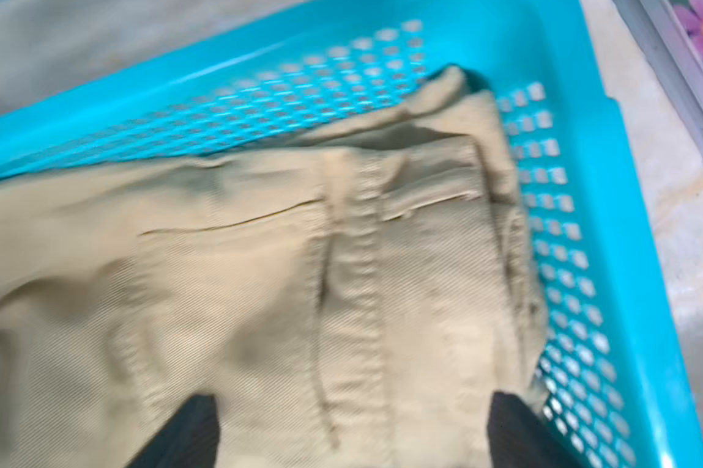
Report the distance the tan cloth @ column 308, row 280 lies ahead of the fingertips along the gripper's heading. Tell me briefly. 11.1 centimetres forward.
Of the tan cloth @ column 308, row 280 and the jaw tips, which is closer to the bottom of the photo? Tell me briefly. The jaw tips are closer to the bottom edge than the tan cloth @ column 308, row 280.
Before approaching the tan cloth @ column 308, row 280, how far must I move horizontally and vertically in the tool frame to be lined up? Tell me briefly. Go 1.3 centimetres to the left and 5.0 centimetres down.
